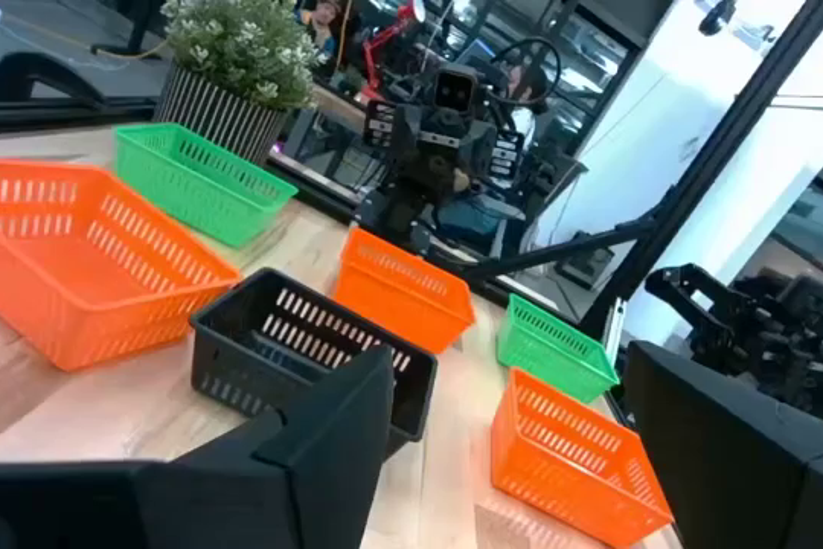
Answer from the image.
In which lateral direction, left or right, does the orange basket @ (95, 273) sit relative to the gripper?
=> From what I can see, left.
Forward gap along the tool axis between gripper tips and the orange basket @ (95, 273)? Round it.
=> About 0.24 m.
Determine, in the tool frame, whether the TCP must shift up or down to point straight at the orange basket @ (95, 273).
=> It's down.
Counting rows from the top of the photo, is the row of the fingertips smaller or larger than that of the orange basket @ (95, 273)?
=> The row number is larger for the fingertips.
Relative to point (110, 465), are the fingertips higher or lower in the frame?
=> In the frame, the fingertips appear higher than point (110, 465).
